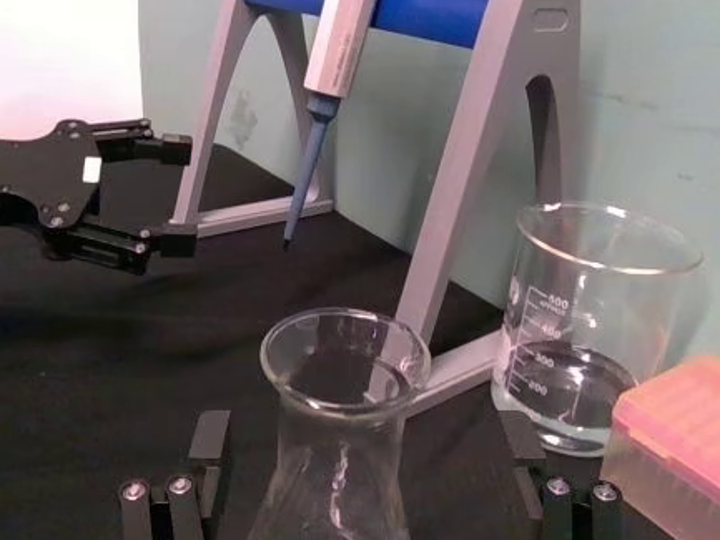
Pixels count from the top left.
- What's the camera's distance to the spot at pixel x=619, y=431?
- 33.6 cm
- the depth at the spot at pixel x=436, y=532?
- 31.8 cm
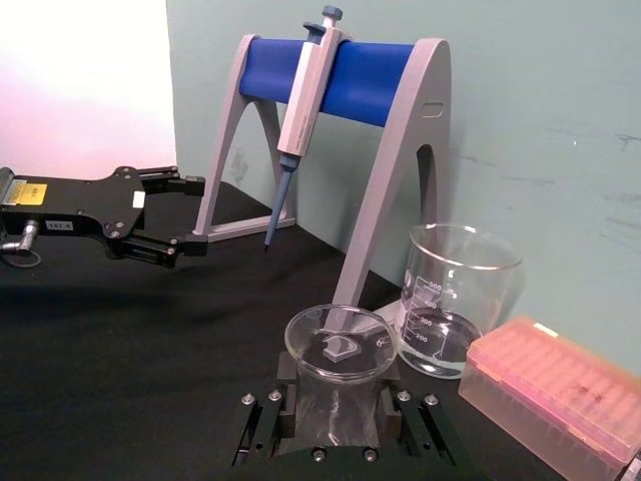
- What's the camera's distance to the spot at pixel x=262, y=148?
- 69.8 cm
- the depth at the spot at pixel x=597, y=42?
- 29.1 cm
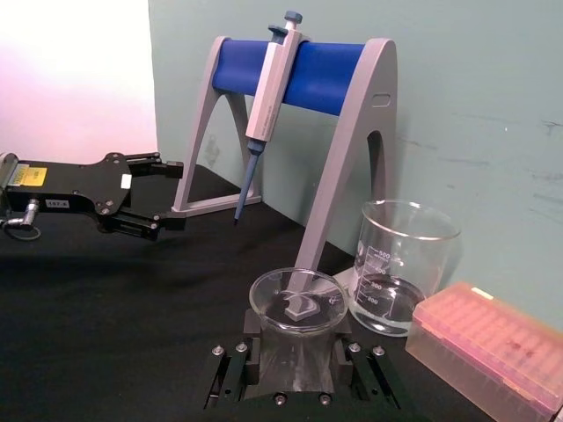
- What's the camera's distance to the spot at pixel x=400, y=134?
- 40.4 cm
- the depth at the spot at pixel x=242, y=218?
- 57.5 cm
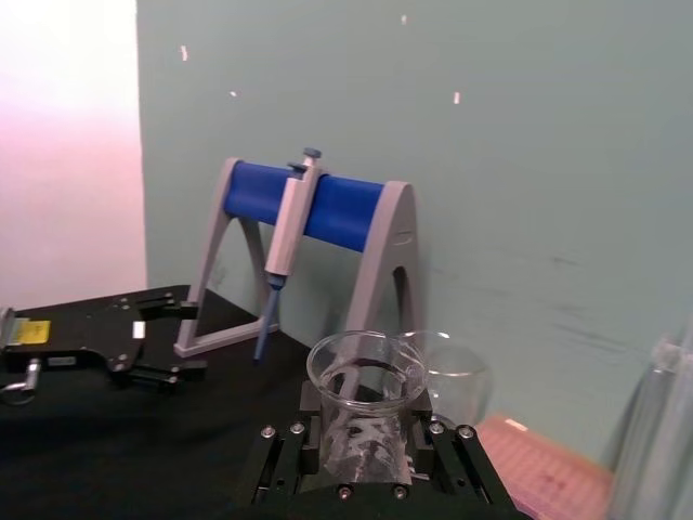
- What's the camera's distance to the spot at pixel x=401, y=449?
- 14.5 cm
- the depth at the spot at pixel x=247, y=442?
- 43.1 cm
